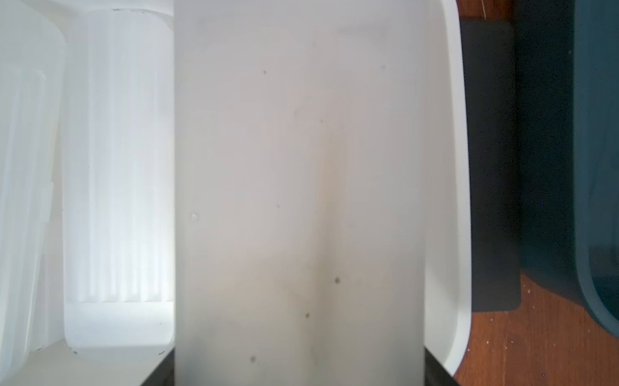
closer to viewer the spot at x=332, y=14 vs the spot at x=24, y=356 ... the spot at x=332, y=14
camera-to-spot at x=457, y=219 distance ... 15.2 cm
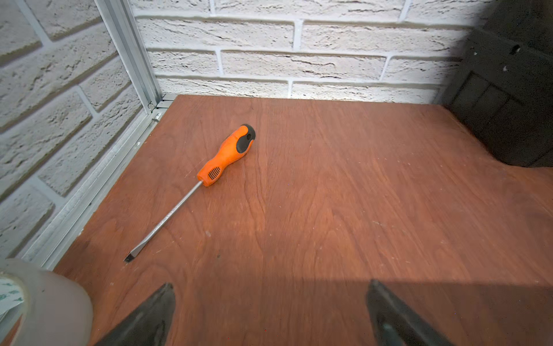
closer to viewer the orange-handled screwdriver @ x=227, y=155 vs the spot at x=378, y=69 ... the orange-handled screwdriver @ x=227, y=155
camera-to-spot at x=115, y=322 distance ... 15.2 cm
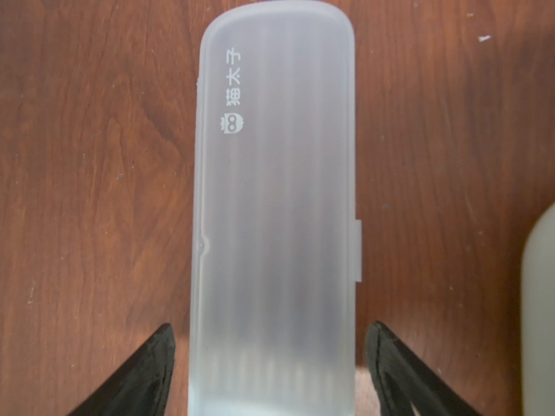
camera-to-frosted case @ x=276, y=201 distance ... 11.4 cm
